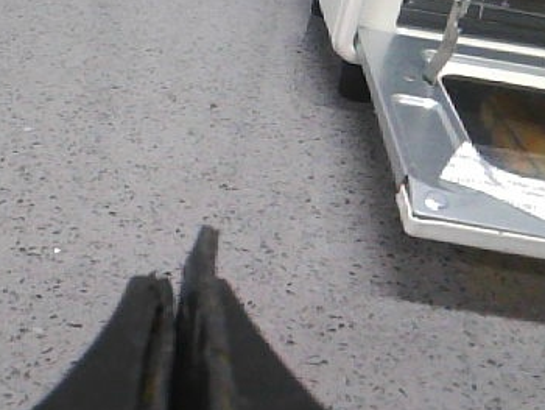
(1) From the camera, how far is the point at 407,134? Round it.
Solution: The depth is 28 centimetres.
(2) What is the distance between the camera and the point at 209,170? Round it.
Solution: Approximately 31 centimetres.
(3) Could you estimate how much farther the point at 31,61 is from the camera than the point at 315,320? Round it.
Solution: The point at 31,61 is 13 centimetres farther back.
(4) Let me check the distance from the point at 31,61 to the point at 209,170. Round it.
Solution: About 13 centimetres apart.
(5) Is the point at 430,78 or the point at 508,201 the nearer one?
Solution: Closer: the point at 508,201
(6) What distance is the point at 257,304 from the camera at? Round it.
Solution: Roughly 24 centimetres from the viewpoint.
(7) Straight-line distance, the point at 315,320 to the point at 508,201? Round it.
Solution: Close to 7 centimetres.
